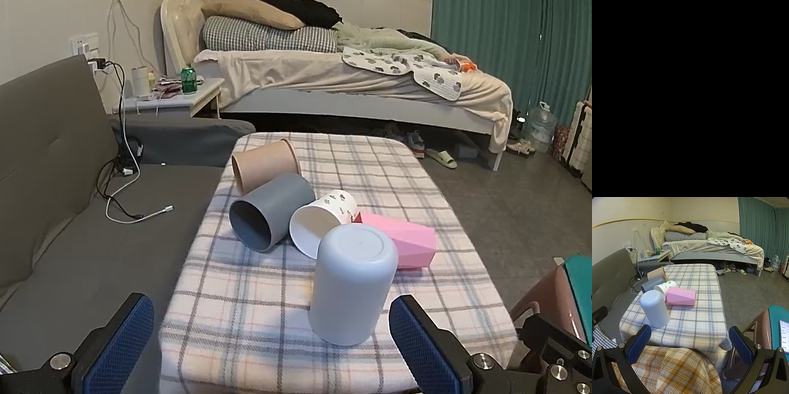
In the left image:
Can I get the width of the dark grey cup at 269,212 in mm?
Roughly 61 mm.

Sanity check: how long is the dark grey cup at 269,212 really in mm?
Roughly 116 mm.

